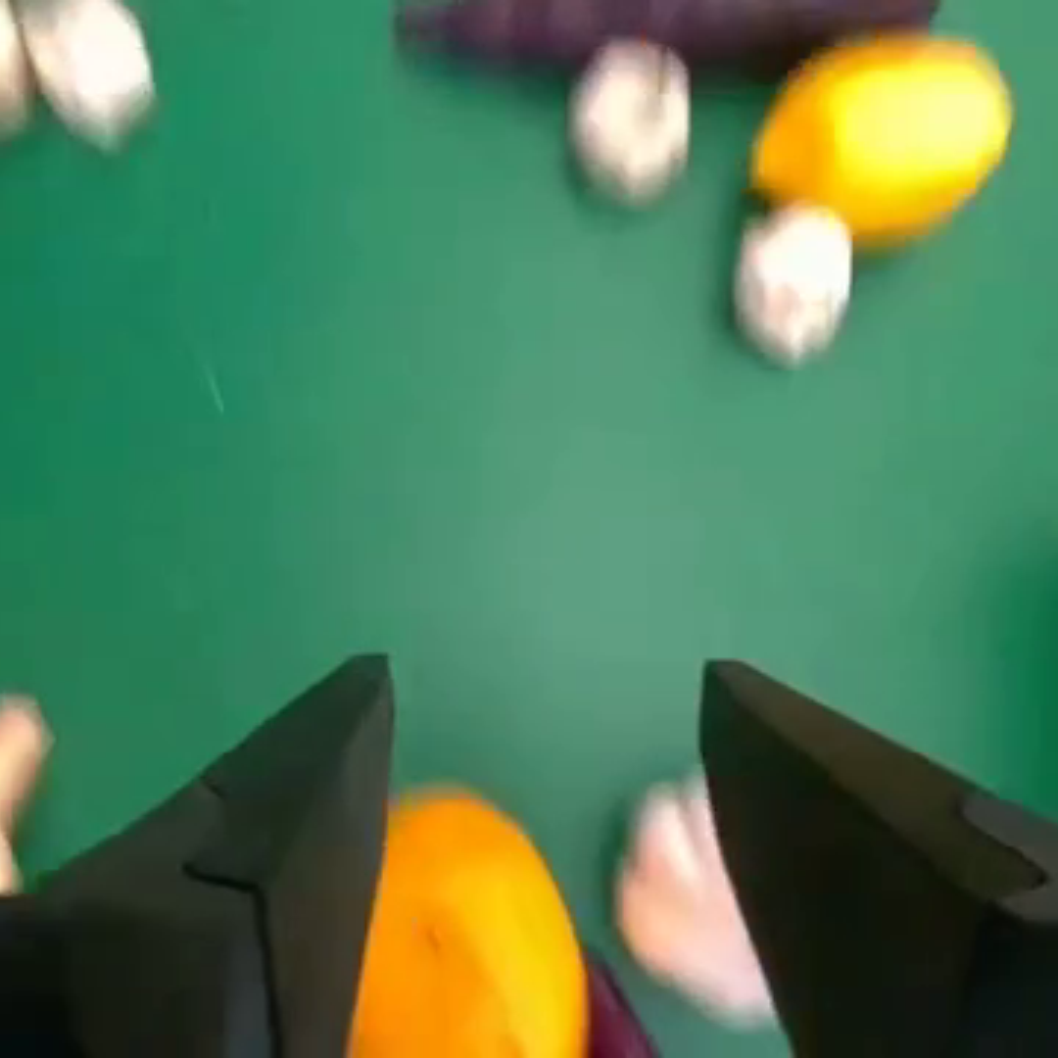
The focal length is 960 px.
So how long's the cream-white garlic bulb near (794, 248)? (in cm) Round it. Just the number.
4
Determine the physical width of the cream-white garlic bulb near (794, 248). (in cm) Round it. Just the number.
3
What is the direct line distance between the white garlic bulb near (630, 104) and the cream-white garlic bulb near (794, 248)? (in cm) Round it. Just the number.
6
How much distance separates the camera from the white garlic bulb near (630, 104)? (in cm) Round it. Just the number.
27
